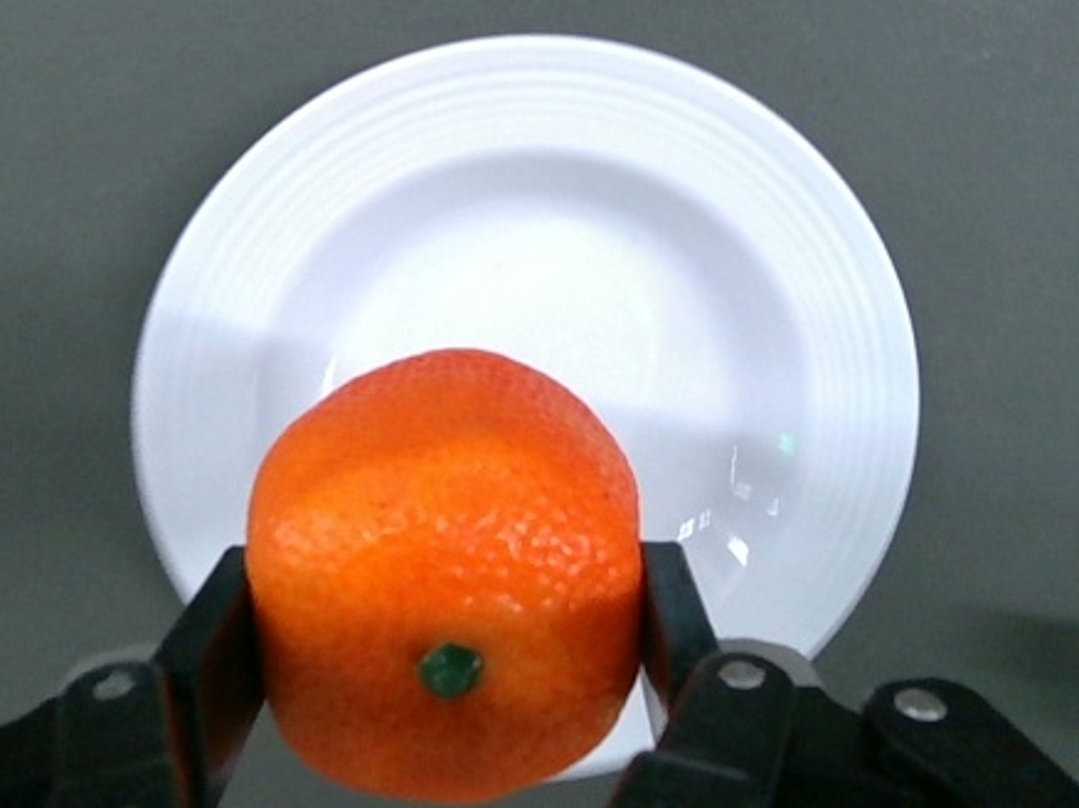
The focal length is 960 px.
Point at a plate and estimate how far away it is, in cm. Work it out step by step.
Pixel: (585, 208)
Opposite edges: (154, 296), (914, 366)
Size in the image = √((914 − 154)² + (366 − 296)²) = 763 px
Real size ≈ 20.5 cm
Depth = focal length × real size / size in the image = 960 × 20.5 / 763 = 25.8 cm
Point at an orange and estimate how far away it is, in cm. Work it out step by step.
Pixel: (447, 516)
Opposite edges: (443, 351), (443, 801)
Size in the image = 801 − 351 = 450 px
Real size ≈ 6.9 cm
Depth = focal length × real size / size in the image = 960 × 6.9 / 450 = 14.7 cm
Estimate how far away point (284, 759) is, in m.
0.317
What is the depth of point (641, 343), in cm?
28.2
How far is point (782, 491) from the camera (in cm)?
27.6
